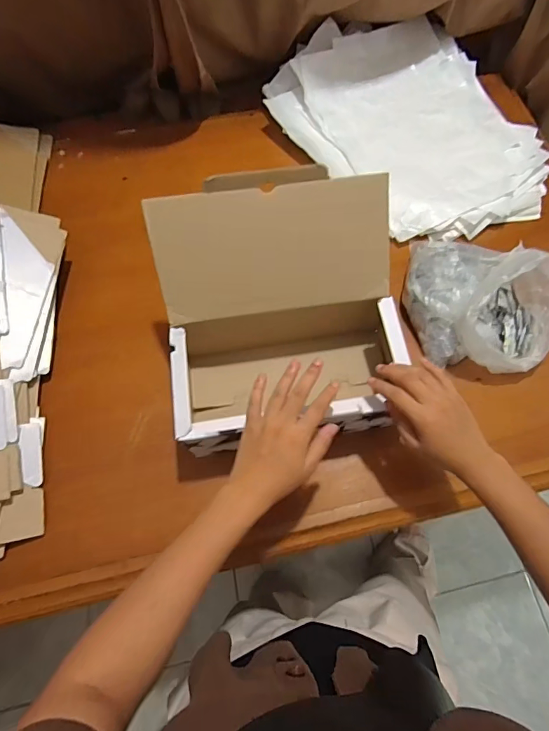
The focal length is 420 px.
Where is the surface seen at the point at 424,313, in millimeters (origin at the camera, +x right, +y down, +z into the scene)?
(212, -72, 580)

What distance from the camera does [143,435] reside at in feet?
1.912

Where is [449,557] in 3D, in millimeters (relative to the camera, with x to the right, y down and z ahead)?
(474, 520, 1099)

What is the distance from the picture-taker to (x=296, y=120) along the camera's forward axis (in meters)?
0.730

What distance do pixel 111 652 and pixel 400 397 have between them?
33.4 centimetres

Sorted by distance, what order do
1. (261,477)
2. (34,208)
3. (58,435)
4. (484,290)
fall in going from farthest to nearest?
(34,208) > (58,435) > (484,290) > (261,477)

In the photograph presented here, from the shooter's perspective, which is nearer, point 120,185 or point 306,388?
point 306,388

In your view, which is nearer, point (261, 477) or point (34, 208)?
point (261, 477)

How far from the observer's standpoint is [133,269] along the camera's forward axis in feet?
2.282

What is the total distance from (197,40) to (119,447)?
71.0 centimetres

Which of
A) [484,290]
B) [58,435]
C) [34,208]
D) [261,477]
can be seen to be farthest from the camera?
[34,208]

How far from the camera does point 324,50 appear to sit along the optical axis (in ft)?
2.481

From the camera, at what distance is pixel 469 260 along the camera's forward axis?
1.838 feet

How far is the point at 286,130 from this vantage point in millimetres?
733

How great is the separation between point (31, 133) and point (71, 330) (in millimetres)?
397

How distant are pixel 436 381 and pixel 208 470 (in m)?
0.312

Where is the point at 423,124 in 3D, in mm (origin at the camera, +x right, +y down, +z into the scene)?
(270, -433, 748)

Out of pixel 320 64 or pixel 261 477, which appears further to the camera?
pixel 320 64

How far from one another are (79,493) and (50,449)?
0.074 meters

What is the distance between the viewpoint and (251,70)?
82.8 centimetres

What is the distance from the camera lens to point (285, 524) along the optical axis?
0.526 m

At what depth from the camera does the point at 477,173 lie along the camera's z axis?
2.268 ft

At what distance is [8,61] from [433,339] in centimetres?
87.7
